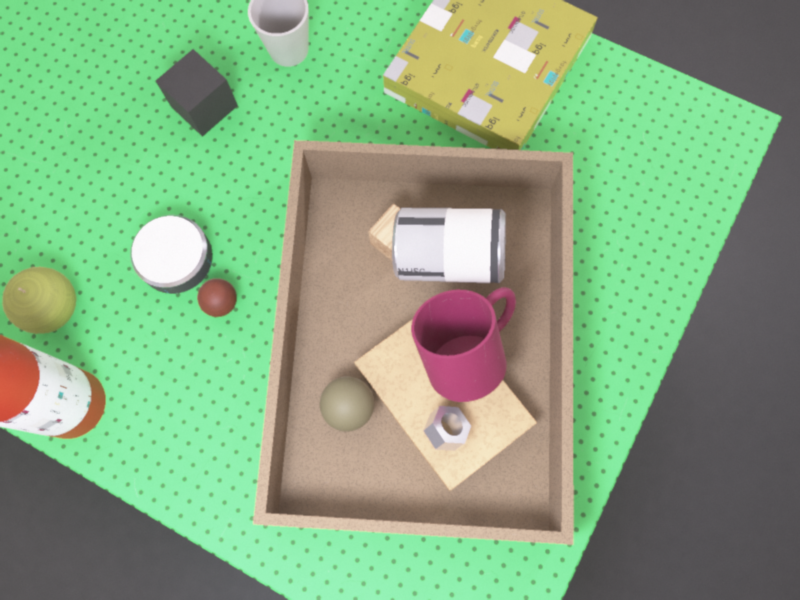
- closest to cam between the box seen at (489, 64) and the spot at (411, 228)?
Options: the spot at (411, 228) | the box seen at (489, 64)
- the spot at (411, 228)
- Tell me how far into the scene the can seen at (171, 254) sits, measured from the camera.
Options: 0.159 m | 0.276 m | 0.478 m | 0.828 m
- 0.828 m
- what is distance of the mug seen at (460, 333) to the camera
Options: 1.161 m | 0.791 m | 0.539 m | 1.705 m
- 0.791 m
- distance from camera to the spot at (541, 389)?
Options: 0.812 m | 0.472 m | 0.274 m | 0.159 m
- 0.812 m
